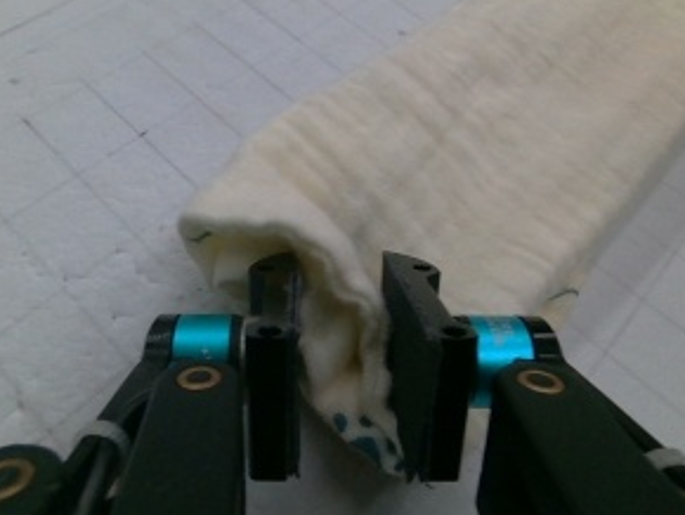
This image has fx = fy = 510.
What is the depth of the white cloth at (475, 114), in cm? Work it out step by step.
Real size ≈ 7.6 cm
Edge pixels: (409, 40), (593, 246)
Size in pixels = √((593 - 409)² + (246 - 40)²) = 276 px
Distance from the camera = focal length · real size / size in pixels = 510 · 7.6 / 276 = 14.0 cm
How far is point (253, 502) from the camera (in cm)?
9.6
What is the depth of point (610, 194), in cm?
13.1
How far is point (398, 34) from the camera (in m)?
0.166
